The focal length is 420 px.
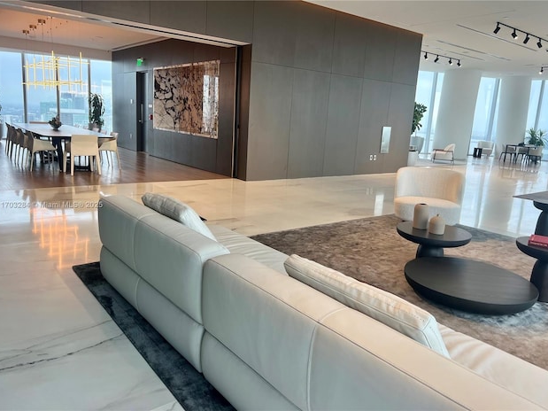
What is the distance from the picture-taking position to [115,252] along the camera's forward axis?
9.78 feet

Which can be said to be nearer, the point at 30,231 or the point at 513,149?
the point at 30,231

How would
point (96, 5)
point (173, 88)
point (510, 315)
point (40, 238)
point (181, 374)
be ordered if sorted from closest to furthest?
point (181, 374) < point (510, 315) < point (40, 238) < point (96, 5) < point (173, 88)

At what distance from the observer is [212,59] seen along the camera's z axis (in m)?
9.53

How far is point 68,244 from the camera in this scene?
4.19 metres

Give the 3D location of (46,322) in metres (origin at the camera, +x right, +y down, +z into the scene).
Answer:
(-1.46, 0.75, 2.66)

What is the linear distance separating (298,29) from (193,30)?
255cm

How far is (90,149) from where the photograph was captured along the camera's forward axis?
838cm

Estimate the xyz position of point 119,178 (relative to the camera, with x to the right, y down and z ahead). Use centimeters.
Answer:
(-307, -54, 824)

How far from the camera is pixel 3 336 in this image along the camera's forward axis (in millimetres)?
2487

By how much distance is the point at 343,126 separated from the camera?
10.2m

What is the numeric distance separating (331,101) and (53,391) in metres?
8.80

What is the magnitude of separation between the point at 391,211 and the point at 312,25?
4841 millimetres

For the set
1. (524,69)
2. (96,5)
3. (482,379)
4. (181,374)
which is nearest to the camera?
(482,379)

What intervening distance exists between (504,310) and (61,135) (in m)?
8.36

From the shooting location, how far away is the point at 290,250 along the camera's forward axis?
4368 millimetres

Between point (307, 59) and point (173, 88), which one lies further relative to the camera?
point (173, 88)

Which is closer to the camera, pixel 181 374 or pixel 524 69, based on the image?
pixel 181 374

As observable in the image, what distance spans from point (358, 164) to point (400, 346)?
984 cm

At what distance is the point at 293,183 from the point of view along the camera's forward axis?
8.85 meters

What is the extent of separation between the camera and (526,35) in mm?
10411

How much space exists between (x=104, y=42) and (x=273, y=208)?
10.1 metres

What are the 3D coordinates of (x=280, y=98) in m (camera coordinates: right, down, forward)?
(0.13, -2.28, 8.89)
